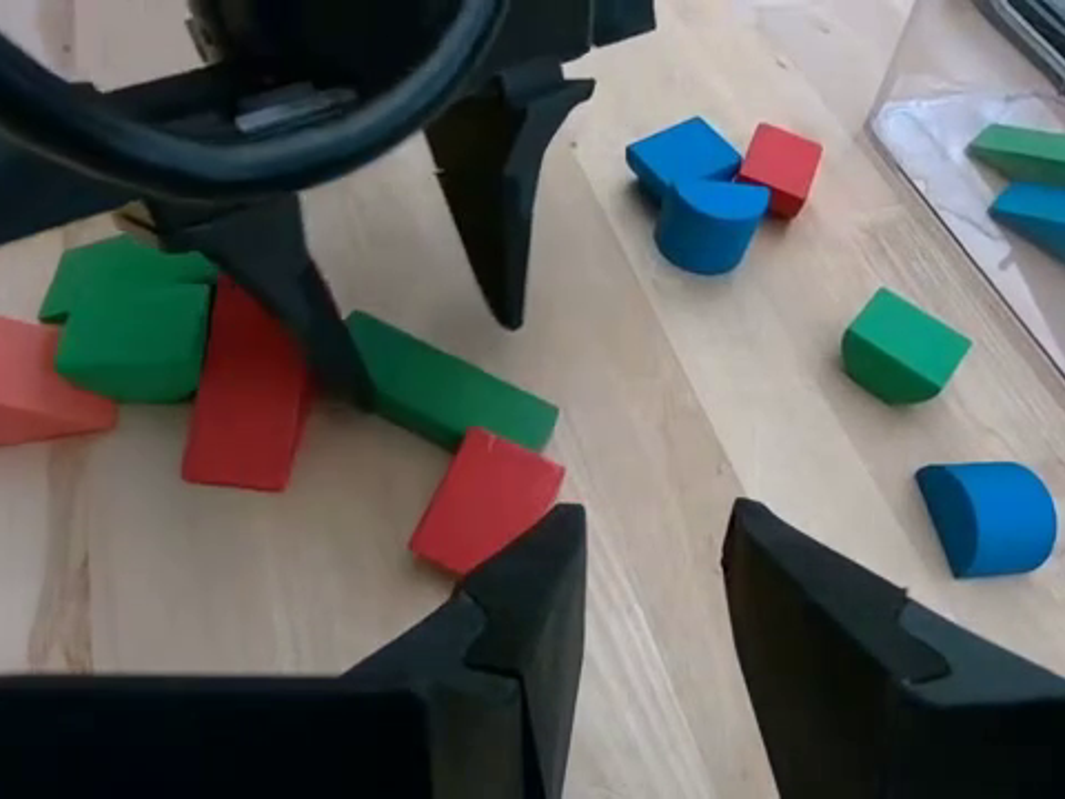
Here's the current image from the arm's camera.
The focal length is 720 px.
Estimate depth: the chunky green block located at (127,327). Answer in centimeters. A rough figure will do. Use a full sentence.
Measured from the camera, the chunky green block located at (127,327) is 21 cm away.

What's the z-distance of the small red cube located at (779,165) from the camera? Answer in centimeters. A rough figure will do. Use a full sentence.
The camera is separated from the small red cube located at (779,165) by 30 cm.

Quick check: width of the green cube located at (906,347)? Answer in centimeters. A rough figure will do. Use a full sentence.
A grasp on the green cube located at (906,347) requires a jaw opening of about 4 cm.

